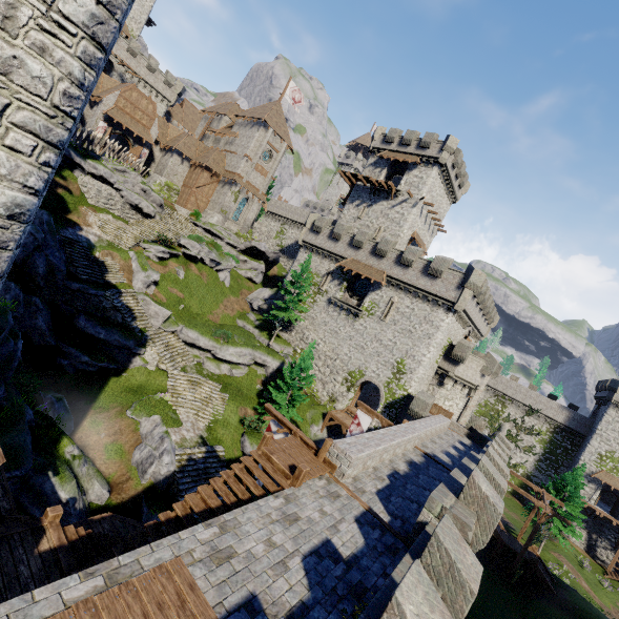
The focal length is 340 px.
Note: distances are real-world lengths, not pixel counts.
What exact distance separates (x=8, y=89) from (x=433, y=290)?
103 feet

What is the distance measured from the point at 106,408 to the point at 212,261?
2078 cm

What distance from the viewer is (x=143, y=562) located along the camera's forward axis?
6.18 meters

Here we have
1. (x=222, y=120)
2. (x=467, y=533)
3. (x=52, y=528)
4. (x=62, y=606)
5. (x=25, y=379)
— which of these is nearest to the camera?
(x=62, y=606)

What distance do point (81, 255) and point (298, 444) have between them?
23.5 metres

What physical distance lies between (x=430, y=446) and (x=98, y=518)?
18.5m

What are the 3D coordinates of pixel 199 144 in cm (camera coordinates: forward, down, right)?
(4740, -2355, -1566)

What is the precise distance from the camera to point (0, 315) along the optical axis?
1414 centimetres

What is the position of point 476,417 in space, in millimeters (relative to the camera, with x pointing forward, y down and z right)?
(31010, 9882, 15360)

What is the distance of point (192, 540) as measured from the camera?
708 cm

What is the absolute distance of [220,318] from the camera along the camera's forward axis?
36.6 metres

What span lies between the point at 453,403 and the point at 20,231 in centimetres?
3672

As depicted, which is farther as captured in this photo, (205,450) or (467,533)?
(205,450)

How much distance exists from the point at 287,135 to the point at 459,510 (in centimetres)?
5116

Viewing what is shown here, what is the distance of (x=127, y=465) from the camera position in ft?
66.5

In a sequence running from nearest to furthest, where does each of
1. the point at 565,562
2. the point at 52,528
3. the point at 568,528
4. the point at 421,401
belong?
1. the point at 52,528
2. the point at 421,401
3. the point at 568,528
4. the point at 565,562

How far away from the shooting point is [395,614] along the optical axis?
544cm

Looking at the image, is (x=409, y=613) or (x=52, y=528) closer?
(x=409, y=613)

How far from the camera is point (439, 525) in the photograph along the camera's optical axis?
27.1 feet

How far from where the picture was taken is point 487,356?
33.8 m

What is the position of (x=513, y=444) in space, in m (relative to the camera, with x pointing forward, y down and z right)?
(55.09, 21.81, 33.24)

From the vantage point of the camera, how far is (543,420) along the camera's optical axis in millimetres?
53614

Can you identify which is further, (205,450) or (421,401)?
(421,401)
